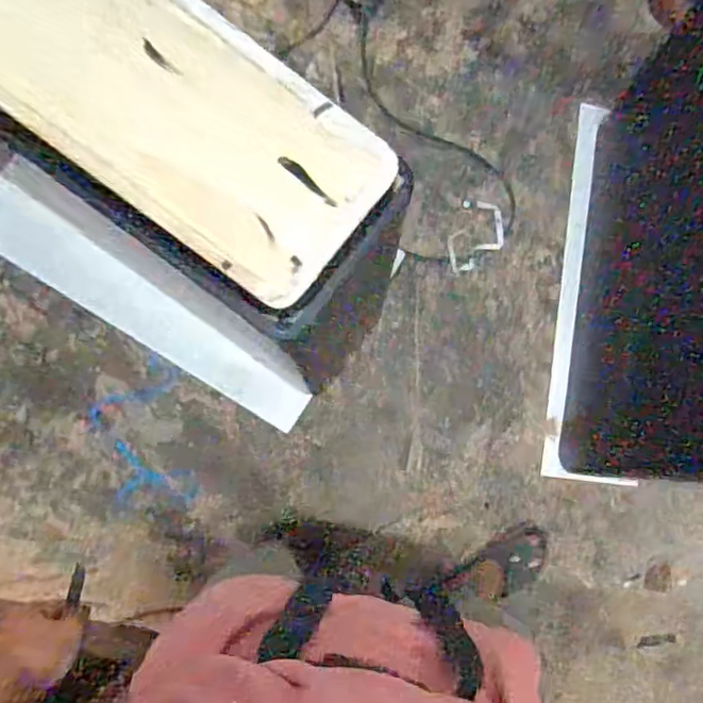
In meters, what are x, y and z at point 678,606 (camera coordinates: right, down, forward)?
(0.722, 0.565, 1.318)

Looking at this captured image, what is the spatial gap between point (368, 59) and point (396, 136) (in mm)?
178

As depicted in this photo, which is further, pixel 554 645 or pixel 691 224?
pixel 554 645

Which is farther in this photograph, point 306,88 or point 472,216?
point 472,216

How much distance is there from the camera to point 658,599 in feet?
4.32

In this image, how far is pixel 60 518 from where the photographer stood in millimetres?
1328

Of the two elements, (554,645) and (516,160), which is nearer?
(554,645)

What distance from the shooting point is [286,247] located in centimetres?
70.8

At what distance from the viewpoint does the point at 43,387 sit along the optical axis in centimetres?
138.1

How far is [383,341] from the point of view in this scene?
1.37 metres

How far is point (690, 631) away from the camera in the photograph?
131.3 centimetres

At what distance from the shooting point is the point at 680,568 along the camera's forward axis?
1321 millimetres

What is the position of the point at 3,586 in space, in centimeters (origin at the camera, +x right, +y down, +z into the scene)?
(-63.5, 44.2, 129.1)

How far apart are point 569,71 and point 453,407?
79.4 centimetres

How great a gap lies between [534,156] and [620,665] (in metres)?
1.13

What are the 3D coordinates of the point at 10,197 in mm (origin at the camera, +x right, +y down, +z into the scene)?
(-633, -282, 1409)

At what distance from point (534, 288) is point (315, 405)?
1.756 ft

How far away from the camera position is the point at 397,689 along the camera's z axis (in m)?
0.36

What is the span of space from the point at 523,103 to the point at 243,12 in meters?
0.61

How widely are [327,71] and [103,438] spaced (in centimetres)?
87.6

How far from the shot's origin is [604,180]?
141.2 cm

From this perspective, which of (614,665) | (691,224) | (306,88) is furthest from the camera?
(614,665)

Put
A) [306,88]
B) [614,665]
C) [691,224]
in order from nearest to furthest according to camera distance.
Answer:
[306,88] < [691,224] < [614,665]
